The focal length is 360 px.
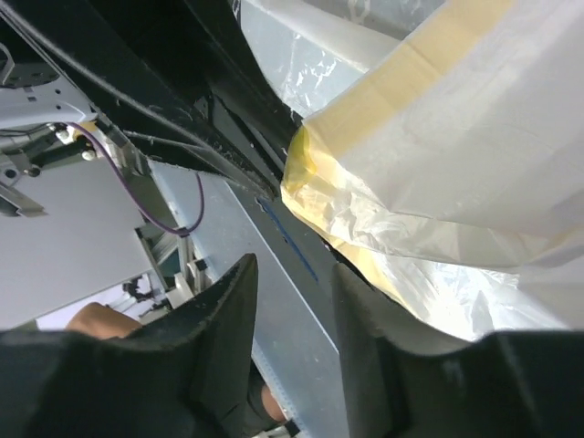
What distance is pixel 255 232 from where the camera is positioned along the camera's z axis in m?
0.537

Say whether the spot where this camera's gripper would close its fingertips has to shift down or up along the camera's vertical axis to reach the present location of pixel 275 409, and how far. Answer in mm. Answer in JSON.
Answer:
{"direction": "down", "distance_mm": 443}

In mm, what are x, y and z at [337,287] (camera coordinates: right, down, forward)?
(15, 24, 131)

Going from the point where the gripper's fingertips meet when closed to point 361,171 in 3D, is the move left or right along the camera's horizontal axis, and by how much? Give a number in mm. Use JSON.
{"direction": "right", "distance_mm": 26}

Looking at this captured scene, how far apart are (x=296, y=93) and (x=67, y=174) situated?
2534mm

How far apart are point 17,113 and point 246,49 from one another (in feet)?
1.303

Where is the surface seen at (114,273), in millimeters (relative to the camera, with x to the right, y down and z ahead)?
(-1205, 335, 2362)

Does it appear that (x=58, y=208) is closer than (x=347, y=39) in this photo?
No

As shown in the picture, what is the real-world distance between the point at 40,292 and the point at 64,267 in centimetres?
18.7

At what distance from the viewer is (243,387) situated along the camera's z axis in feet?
0.375

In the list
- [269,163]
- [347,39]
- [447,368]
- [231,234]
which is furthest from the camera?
[231,234]

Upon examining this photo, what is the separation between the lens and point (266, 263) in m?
0.544

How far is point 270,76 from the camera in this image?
35.9cm

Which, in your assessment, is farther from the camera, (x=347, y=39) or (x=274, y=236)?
(x=274, y=236)

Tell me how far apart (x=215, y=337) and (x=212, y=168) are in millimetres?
119

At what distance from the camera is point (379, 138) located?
0.427 feet

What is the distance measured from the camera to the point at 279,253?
0.489 meters

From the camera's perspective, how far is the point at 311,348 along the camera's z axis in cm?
52.2

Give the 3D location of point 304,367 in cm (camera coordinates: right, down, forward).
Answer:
(1.4, 23.3, 57.4)

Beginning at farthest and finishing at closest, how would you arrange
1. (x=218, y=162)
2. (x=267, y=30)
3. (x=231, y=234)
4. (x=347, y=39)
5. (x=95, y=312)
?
(x=95, y=312) → (x=231, y=234) → (x=267, y=30) → (x=347, y=39) → (x=218, y=162)

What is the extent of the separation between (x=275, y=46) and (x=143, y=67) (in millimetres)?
229

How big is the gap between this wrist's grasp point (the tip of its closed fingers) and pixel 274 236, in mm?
338

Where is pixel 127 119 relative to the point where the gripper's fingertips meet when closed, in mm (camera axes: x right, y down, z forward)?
(-77, -67, 16)

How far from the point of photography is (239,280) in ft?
0.382

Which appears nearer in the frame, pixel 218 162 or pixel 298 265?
pixel 218 162

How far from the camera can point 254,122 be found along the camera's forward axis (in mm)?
181

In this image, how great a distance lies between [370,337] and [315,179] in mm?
78
